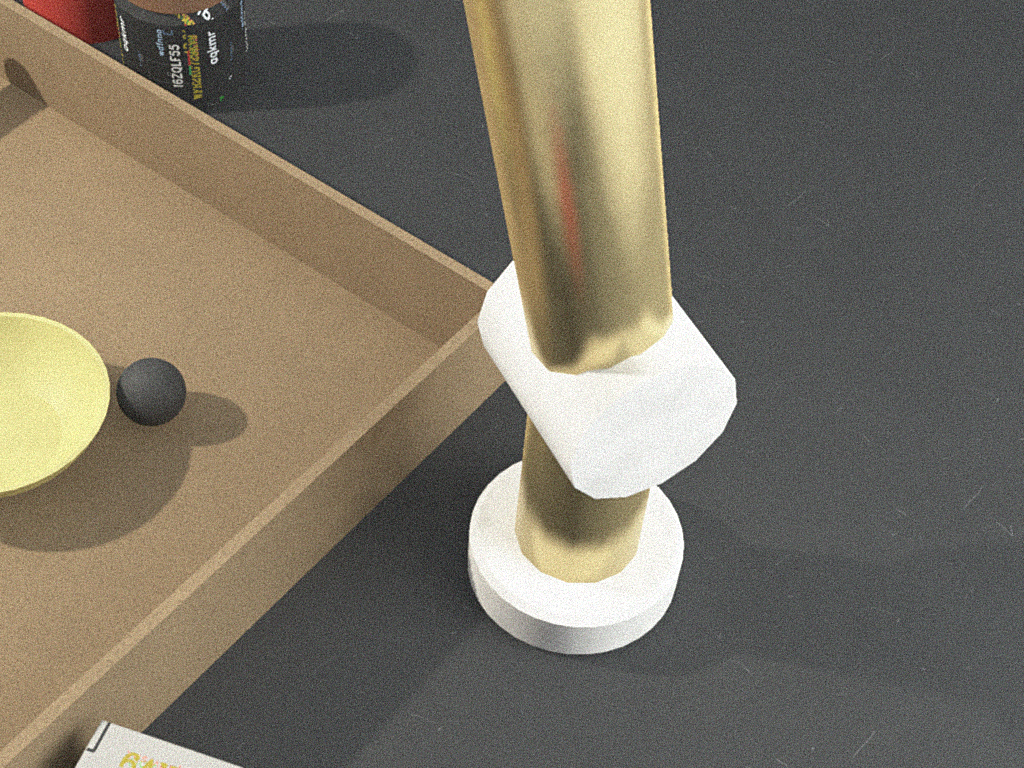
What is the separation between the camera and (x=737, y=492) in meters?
0.97

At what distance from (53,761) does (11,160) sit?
477mm

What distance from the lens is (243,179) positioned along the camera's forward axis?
3.449 feet

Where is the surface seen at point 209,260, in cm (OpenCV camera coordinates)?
(-19.3, -7.9, 106.3)

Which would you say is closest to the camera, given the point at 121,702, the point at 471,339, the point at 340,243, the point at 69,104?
the point at 121,702

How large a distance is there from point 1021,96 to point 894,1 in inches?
5.27

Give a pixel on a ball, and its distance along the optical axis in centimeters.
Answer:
(151,391), 94.5 centimeters

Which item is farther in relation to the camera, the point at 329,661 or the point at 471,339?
the point at 471,339

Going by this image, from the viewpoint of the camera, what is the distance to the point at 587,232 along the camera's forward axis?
668 millimetres

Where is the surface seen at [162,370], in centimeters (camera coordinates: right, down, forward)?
(-20.0, -0.8, 95.1)

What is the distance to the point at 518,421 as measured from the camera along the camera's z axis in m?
1.00

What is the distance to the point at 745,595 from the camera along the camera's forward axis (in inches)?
36.46

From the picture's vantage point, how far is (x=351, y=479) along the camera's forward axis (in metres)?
0.90

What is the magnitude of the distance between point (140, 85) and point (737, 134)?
1.361 feet

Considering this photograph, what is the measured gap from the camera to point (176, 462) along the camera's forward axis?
957 mm

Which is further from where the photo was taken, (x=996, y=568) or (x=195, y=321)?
(x=195, y=321)

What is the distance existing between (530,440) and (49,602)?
278 mm

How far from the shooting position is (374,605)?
35.67 inches
